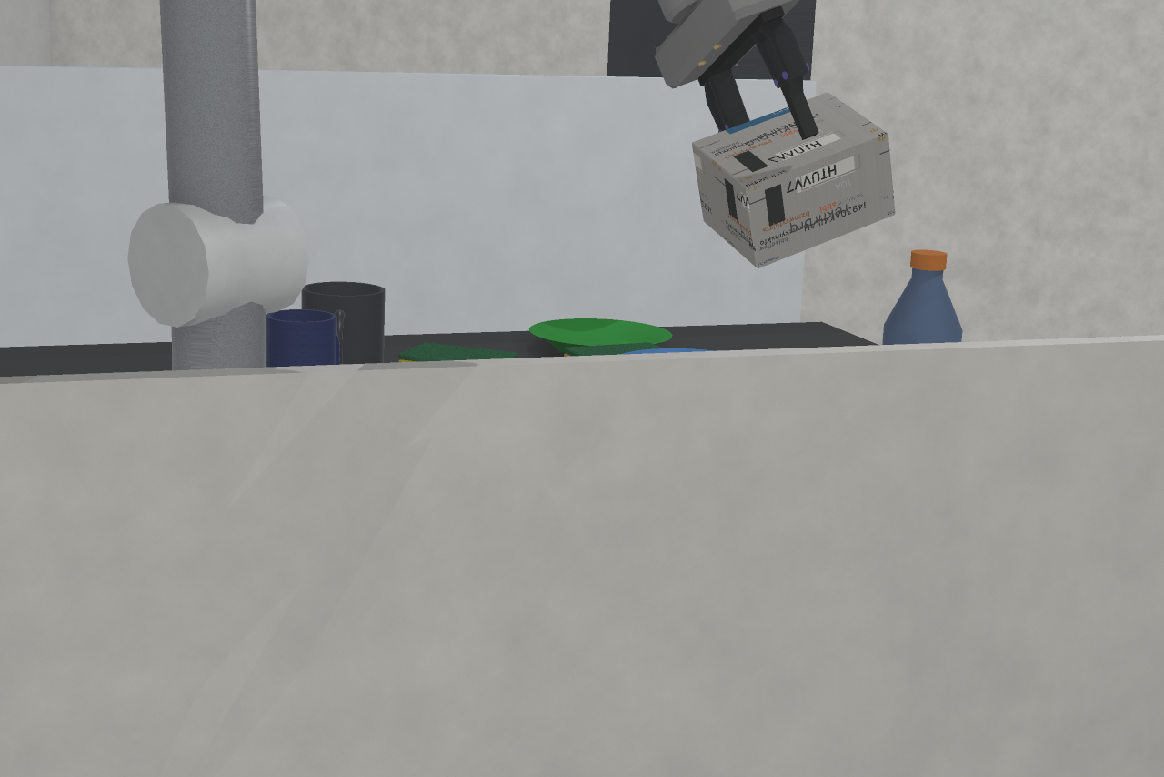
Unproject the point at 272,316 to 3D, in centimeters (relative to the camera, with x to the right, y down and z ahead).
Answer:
(-28.9, -6.8, 179.4)

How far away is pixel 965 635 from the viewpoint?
147.0cm

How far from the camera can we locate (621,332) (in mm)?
2281

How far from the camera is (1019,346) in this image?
1429mm

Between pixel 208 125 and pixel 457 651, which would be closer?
pixel 457 651

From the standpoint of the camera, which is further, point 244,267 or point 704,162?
point 244,267

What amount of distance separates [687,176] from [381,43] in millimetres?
3236

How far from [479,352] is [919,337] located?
58.5 cm

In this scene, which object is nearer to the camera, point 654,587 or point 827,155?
point 827,155

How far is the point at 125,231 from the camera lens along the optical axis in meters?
2.206

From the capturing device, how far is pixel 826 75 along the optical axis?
5.128m

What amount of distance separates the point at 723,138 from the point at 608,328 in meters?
1.105

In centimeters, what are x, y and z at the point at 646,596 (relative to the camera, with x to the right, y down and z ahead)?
(4.5, 14.7, 136.3)

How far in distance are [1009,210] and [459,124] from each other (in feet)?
9.877

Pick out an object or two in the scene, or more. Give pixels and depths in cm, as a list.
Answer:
- plate (597, 332): 228.3 cm

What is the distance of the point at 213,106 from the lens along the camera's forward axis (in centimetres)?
147.9

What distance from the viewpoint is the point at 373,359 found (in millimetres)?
1957

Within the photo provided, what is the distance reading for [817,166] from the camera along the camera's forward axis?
1.149 meters
